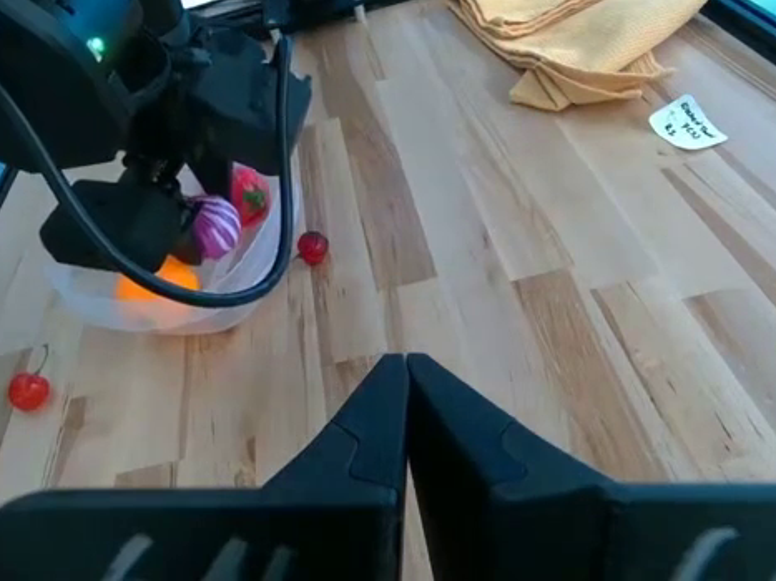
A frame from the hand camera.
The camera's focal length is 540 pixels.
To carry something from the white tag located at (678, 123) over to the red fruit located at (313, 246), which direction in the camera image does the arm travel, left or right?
left

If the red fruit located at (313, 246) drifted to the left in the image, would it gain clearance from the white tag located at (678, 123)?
yes

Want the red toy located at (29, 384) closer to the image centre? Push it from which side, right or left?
left

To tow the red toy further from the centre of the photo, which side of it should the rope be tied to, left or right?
left

